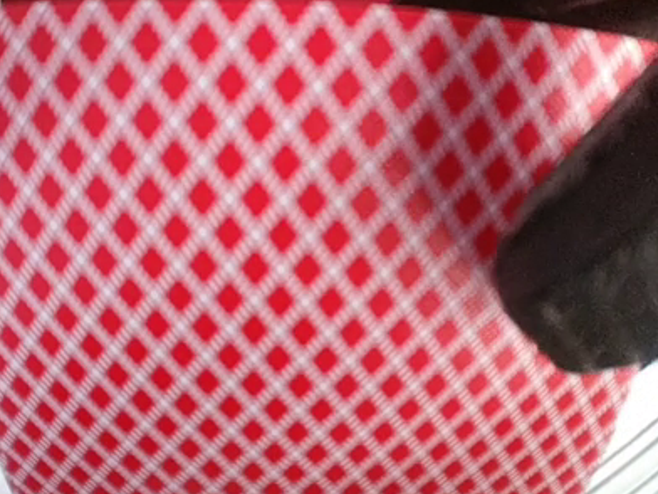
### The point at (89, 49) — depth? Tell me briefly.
3.5 centimeters, roughly.

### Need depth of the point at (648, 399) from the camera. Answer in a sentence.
The depth is 23.4 centimeters.

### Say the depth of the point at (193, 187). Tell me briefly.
Somewhere near 4.0 centimeters.

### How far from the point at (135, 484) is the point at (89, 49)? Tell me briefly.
Around 4.1 centimeters, point to point.

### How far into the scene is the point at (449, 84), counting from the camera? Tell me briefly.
Maybe 3.8 centimeters.

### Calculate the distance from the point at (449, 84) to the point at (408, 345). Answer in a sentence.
I get 2.1 centimeters.

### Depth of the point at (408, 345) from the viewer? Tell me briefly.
4.6 centimeters.

